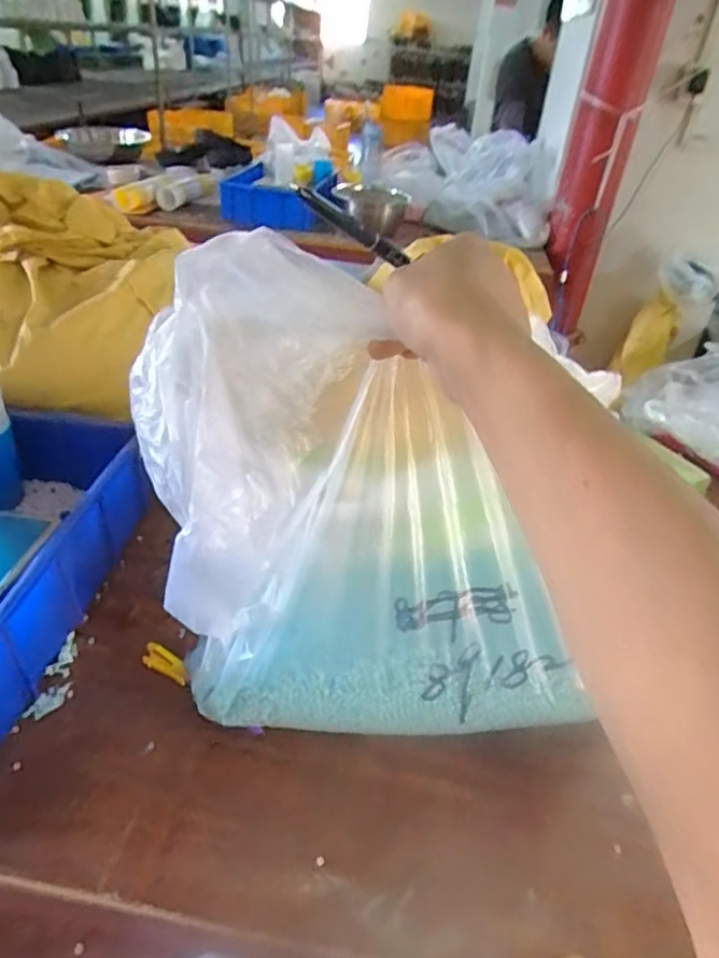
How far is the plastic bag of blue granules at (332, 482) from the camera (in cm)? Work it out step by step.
Opposite edges: (220, 235), (413, 735)
True span ≈ 35.9 cm
Span in pixels = √((413 - 220)² + (735 - 235)²) = 536 px
Focal length ≈ 610 px
Distance = focal length × true span / span in pixels = 610 × 35.9 / 536 = 40.9 cm
